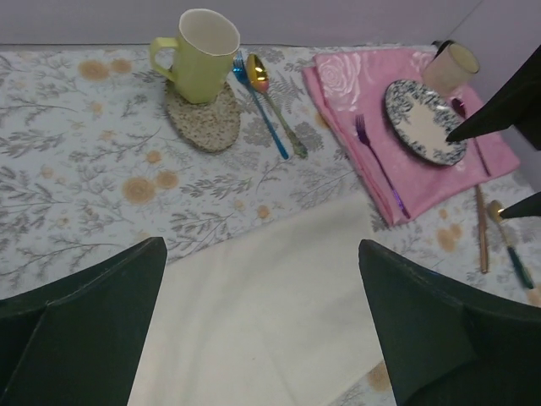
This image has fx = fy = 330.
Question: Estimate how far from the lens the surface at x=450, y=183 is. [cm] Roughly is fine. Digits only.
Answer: 66

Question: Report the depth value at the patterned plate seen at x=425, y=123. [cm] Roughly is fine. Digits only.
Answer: 71

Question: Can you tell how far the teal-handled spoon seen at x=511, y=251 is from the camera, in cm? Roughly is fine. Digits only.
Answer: 66

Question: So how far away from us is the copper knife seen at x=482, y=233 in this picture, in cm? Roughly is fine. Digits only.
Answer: 65

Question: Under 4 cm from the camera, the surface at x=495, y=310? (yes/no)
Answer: no

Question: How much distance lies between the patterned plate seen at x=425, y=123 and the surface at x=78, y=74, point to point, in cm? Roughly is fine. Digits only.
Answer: 66

